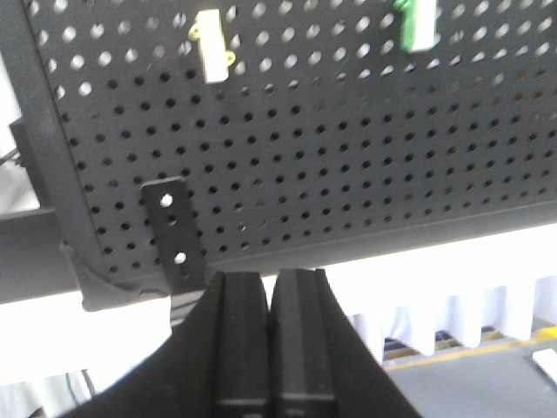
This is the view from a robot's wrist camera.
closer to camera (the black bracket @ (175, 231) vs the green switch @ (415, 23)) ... green switch
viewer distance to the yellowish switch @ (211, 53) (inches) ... 10.0
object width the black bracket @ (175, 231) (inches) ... 1.2
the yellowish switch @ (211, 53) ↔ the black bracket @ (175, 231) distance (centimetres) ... 12.5
